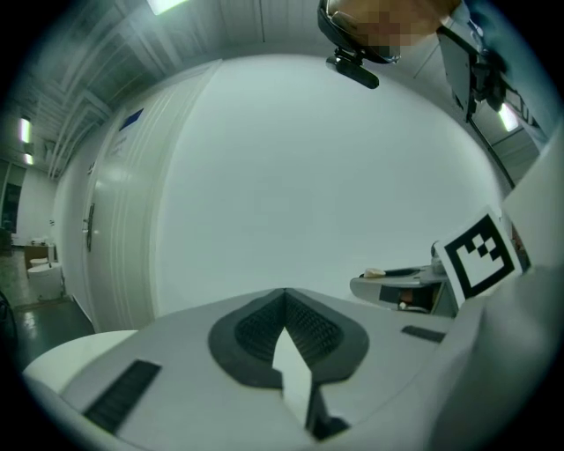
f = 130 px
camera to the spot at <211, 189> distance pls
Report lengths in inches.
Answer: 15.9 in
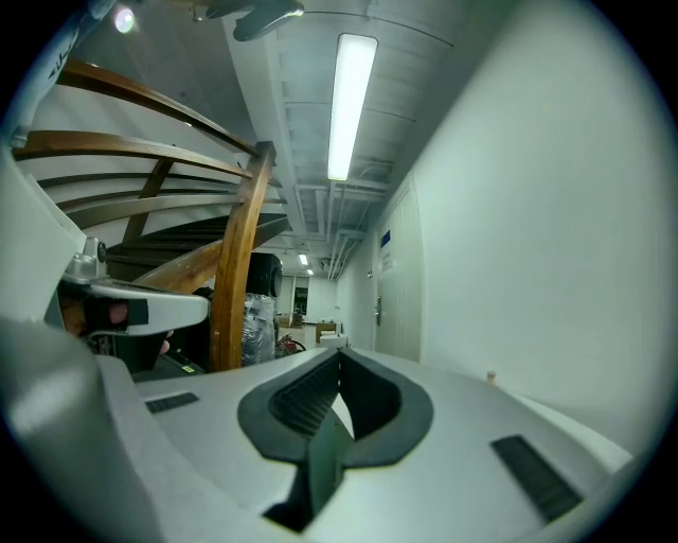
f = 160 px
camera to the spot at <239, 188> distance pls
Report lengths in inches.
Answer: 34.5 in
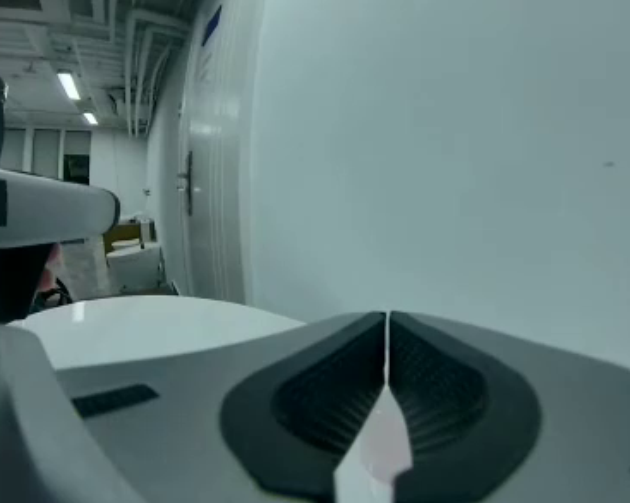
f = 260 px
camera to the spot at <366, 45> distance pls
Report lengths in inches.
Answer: 12.5 in
